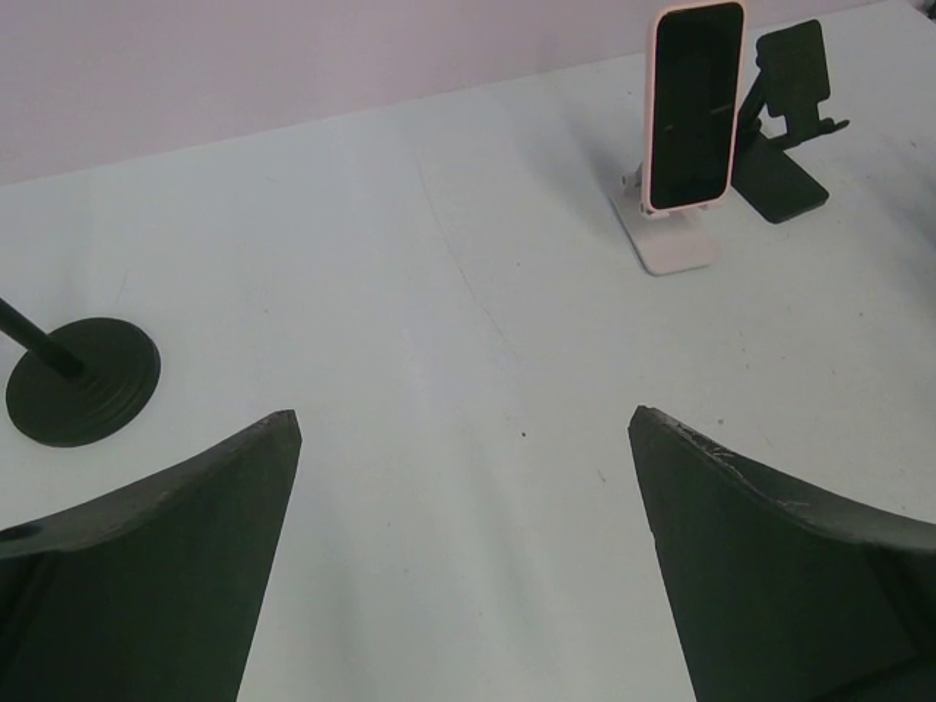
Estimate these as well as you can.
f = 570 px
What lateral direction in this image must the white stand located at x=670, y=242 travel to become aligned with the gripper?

left

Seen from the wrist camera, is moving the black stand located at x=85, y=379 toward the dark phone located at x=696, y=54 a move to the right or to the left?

right

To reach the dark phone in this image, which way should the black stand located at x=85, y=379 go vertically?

up

